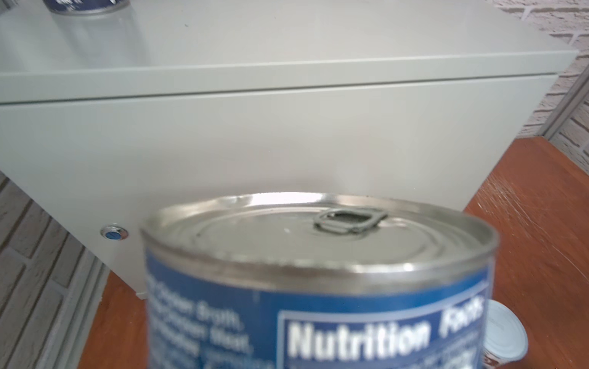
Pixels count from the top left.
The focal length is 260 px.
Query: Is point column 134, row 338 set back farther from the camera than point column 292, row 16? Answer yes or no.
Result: yes
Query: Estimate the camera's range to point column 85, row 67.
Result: 0.200 m
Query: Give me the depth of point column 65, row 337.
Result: 0.448 m
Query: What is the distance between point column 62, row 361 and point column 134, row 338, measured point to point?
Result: 0.121 m
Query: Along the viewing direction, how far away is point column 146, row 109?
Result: 0.222 m
